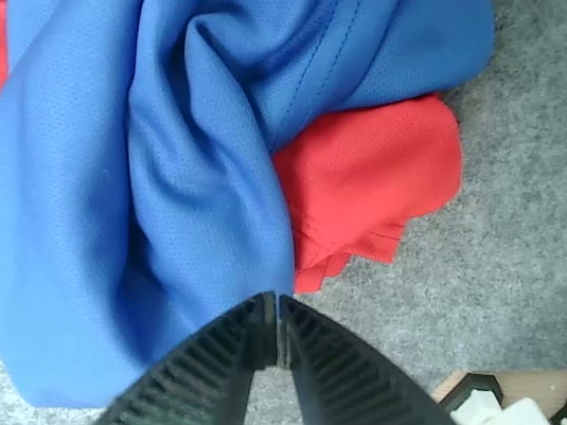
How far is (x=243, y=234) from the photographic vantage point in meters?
0.150

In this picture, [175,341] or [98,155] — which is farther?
[175,341]

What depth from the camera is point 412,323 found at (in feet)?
0.719

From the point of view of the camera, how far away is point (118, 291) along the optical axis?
14.3 cm

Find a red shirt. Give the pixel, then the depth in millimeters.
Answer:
(372, 181), 161 millimeters

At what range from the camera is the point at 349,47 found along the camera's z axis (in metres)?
0.146

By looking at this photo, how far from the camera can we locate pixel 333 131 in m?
0.160

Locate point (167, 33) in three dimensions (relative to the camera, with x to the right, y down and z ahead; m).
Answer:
(-0.031, -0.048, 0.132)

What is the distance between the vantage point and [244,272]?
0.151 meters

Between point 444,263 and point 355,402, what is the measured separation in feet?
0.443

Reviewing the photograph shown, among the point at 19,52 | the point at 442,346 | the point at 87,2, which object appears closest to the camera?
the point at 87,2

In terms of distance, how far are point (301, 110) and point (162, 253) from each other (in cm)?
6.2

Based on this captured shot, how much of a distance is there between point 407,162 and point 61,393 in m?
0.145

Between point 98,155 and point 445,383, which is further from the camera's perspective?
point 445,383

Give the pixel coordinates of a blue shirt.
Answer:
(156, 160)

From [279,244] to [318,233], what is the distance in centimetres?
2.0

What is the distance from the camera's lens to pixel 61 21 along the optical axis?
0.133 m

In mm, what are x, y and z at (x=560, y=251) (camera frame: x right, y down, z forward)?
(121, 17, 206)

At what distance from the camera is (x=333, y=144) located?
0.160 meters
